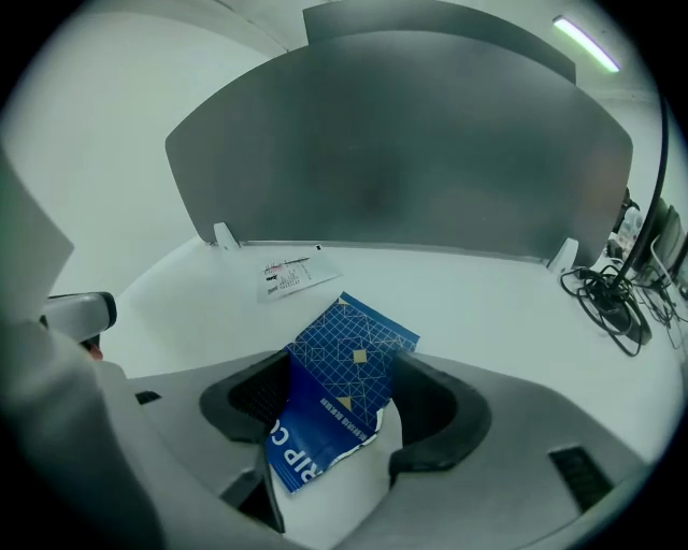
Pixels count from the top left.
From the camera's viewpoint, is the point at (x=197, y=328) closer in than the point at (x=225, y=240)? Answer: yes
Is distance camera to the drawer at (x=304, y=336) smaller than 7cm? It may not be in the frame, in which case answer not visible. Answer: not visible
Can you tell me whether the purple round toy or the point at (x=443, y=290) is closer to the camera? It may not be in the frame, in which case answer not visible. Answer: not visible
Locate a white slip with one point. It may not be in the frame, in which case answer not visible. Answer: (x=288, y=277)
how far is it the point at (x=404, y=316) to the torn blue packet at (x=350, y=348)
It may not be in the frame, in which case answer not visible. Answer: I'd say 5.5cm.
